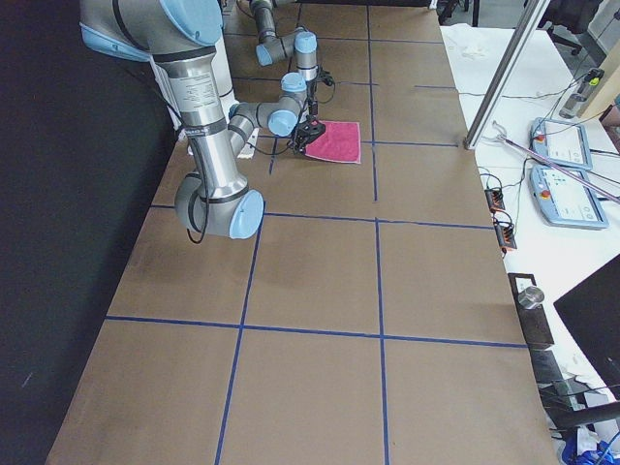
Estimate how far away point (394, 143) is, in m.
1.458
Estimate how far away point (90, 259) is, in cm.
108.9
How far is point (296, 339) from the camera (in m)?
1.001
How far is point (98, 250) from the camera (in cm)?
112.5
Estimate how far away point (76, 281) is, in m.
1.037
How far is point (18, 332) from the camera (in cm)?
83.5
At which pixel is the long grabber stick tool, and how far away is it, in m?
(504, 136), 1.618 m
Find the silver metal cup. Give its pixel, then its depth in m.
(532, 296), 1.086 m
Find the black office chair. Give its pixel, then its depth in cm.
(564, 18), 300.5 cm
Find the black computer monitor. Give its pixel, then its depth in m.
(592, 308), 0.879 m
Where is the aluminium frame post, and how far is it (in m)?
(534, 15), 1.015 m
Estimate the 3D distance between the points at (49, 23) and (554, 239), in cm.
165.3
